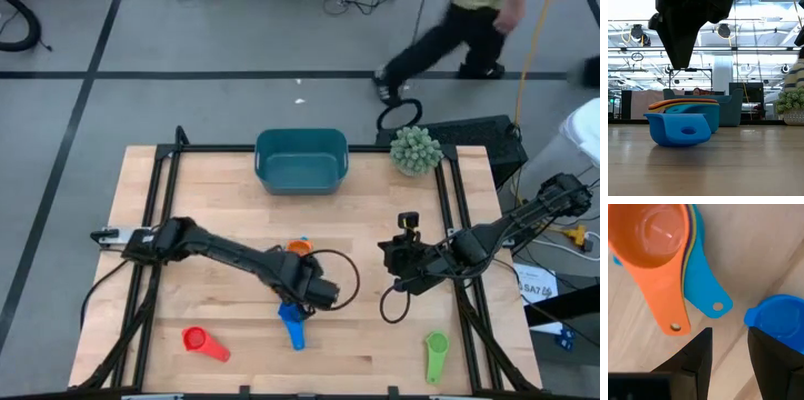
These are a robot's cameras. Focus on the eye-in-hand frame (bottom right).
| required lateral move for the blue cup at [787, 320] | right |
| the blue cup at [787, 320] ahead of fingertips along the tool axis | 7cm |
